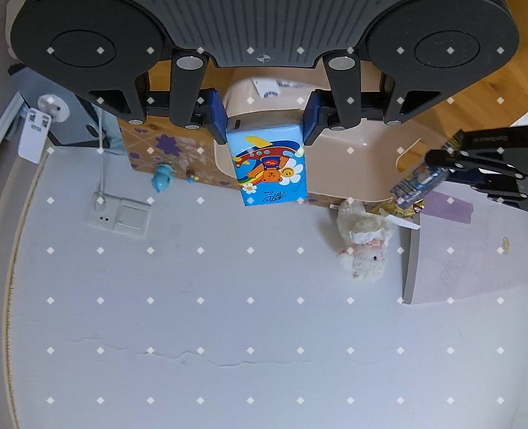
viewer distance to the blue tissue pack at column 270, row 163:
14.3 centimeters
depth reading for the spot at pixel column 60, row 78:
4.9 centimeters
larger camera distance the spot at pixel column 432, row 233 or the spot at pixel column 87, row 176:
The spot at pixel column 432, row 233
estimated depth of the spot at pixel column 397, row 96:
6.7 centimeters
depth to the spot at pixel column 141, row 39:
4.3 centimeters
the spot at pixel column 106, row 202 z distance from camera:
58.5 centimeters
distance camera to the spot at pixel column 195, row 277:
59.7 centimeters
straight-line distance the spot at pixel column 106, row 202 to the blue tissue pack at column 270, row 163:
60.9 centimeters
